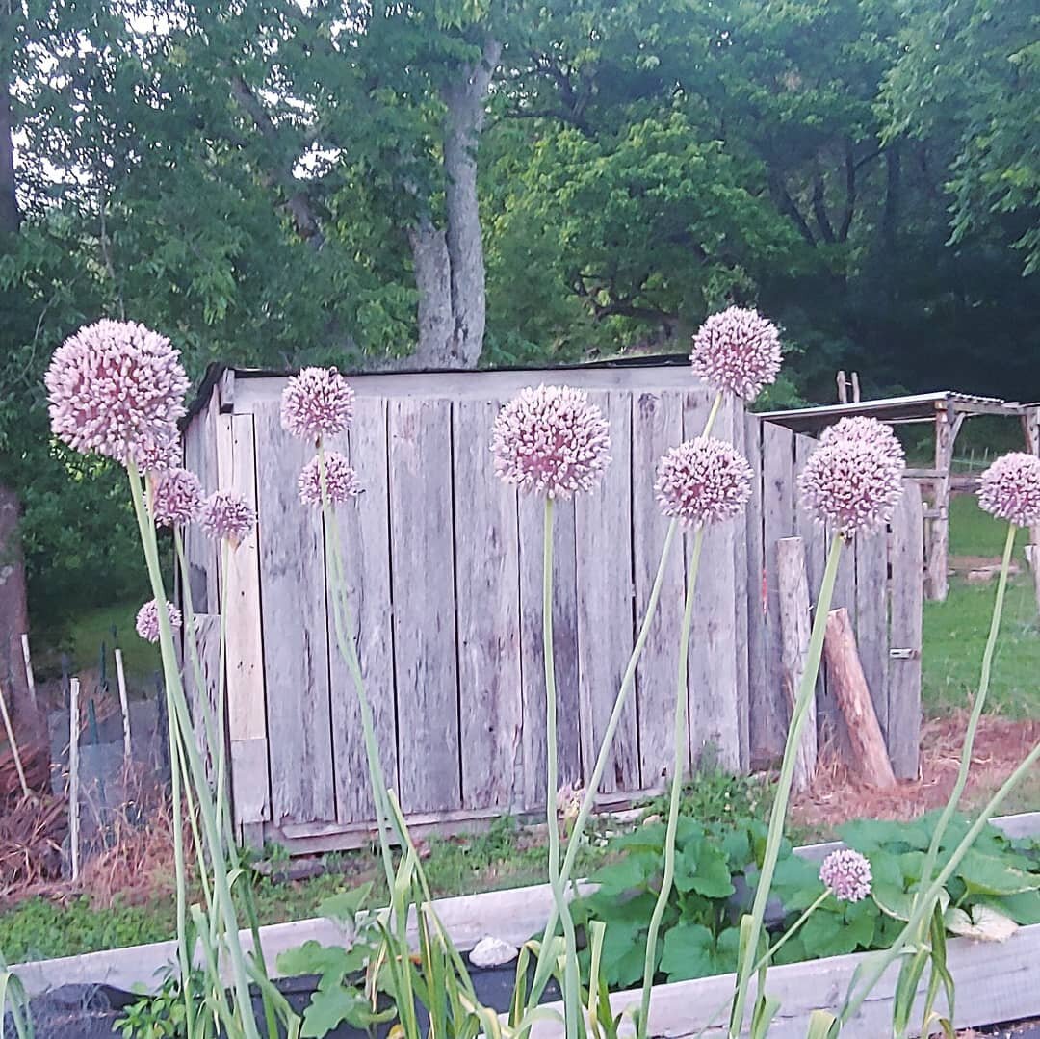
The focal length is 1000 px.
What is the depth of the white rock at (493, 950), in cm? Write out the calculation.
Edge pixels: (468, 952), (518, 952)
Actual size ≈ 13.1 cm
Size in the image = 518 - 468 = 50 px
Distance = focal length * actual size / size in the image = 1000 * 13.1 / 50 = 262.0 cm
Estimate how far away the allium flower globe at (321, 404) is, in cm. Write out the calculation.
Edge pixels: (315, 366), (315, 442)
Actual size ≈ 12.3 cm
Size in the image = 442 - 366 = 76 px
Distance = focal length * actual size / size in the image = 1000 * 12.3 / 76 = 161.8 cm
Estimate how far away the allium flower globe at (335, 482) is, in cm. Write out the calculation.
Edge pixels: (297, 489), (362, 489)
Actual size ≈ 11.9 cm
Size in the image = 362 - 297 = 65 px
Distance = focal length * actual size / size in the image = 1000 * 11.9 / 65 = 183.1 cm
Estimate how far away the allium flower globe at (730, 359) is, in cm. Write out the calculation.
Edge pixels: (743, 307), (743, 401)
Actual size ≈ 13.8 cm
Size in the image = 401 - 307 = 94 px
Distance = focal length * actual size / size in the image = 1000 * 13.8 / 94 = 146.8 cm
